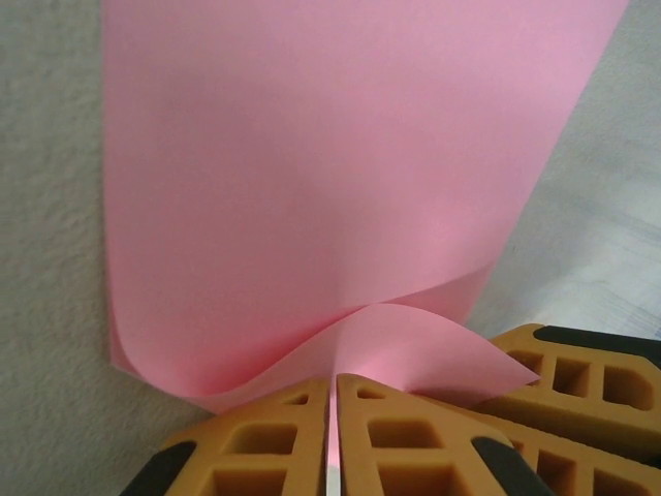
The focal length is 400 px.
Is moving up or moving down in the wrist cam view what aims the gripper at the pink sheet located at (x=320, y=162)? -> Up
